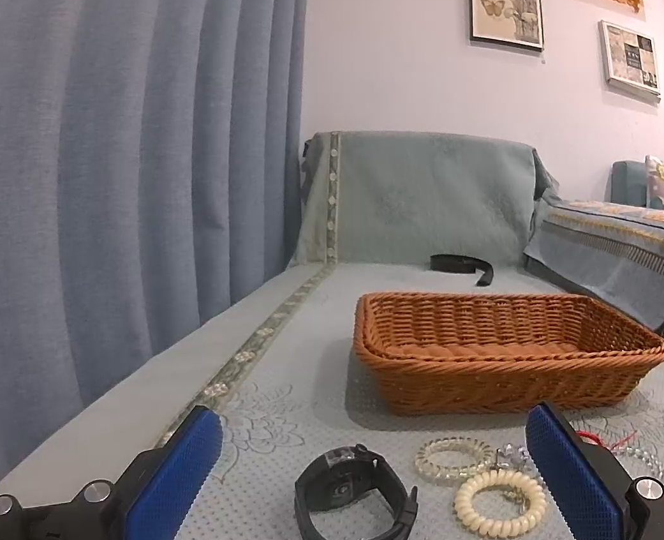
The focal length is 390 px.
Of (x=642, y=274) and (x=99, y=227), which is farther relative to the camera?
(x=642, y=274)

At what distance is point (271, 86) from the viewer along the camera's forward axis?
1126mm

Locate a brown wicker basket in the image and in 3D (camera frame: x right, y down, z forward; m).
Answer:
(503,357), at (0.122, 0.062, 0.255)

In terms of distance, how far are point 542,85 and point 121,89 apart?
1.440 meters

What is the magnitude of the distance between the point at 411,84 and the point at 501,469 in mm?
1396

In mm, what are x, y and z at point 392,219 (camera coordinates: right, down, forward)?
(189, -159, 1226)

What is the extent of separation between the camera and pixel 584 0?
1.134 m

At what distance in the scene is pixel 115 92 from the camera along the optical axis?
0.434m

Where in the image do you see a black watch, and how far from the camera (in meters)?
(353, 507), 0.199 meters

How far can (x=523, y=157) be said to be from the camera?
1.202 meters

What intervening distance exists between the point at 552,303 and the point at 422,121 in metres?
1.099

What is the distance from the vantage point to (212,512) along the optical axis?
7.57 inches

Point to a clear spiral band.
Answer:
(455, 459)

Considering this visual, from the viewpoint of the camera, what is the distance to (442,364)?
0.256 metres

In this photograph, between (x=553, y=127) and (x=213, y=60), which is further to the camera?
(x=553, y=127)

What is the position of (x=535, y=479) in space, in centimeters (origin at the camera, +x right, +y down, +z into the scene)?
(13.0, 13.5, 20.2)

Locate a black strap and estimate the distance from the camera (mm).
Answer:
(462,263), 1083 mm

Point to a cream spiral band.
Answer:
[500, 501]

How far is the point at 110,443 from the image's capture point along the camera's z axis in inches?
10.42

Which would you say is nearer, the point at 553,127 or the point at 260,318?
the point at 260,318

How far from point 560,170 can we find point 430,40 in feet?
2.326

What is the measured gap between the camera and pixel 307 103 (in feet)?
4.570
